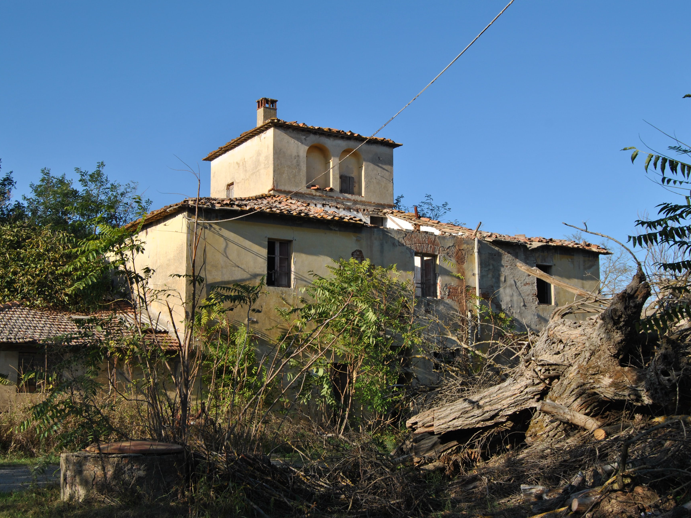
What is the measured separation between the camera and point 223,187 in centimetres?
2382

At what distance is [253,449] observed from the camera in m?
7.54

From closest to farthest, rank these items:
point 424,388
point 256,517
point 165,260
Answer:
point 256,517, point 424,388, point 165,260

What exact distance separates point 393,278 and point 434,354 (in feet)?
7.86

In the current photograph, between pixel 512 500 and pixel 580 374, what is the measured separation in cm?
197

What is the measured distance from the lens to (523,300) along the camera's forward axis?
18549 millimetres

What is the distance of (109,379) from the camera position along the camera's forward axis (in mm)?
8343

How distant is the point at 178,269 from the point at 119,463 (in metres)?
8.16

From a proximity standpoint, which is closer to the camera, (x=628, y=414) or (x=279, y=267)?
(x=628, y=414)

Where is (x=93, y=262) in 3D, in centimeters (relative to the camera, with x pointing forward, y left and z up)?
(879, 353, -5)

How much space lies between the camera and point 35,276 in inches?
642

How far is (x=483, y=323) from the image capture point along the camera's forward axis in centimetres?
1610

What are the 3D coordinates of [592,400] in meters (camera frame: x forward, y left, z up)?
(8.53, -3.29, -1.88)

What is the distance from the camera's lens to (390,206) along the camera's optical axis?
23.5 meters

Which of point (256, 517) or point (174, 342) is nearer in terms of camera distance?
point (256, 517)

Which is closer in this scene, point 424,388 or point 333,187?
point 424,388

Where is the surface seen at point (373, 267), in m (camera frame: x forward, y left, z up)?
(15.85, -0.69, -0.21)

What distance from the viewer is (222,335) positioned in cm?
1371

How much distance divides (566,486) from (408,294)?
879 centimetres

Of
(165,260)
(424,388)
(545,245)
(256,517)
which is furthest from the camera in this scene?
(545,245)

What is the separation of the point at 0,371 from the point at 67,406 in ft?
24.9

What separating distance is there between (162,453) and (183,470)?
314 mm

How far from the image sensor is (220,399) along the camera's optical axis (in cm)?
853
